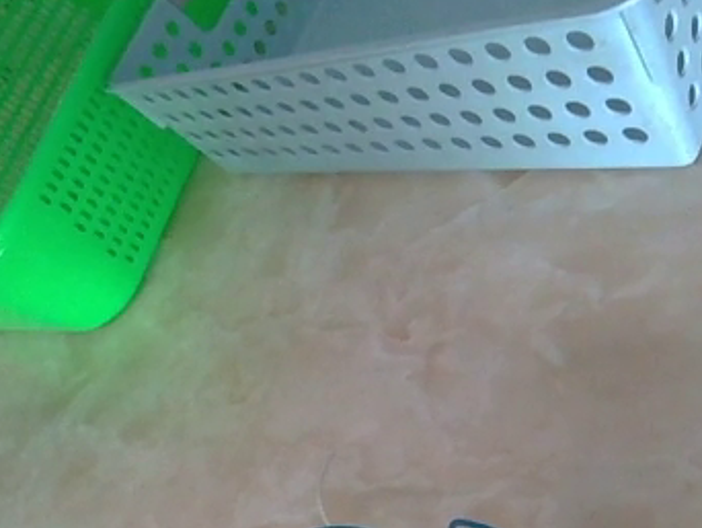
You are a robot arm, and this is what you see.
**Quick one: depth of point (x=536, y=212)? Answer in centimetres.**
Estimated at 31.6 cm.

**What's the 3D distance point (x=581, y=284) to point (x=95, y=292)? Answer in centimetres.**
Approximately 26.7 cm.

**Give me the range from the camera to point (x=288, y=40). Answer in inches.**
Close to 19.4 in.

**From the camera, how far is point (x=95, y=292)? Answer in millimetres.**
Depth: 438 mm.

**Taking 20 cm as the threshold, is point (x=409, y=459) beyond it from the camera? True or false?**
True

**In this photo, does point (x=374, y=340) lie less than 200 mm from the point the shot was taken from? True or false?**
False

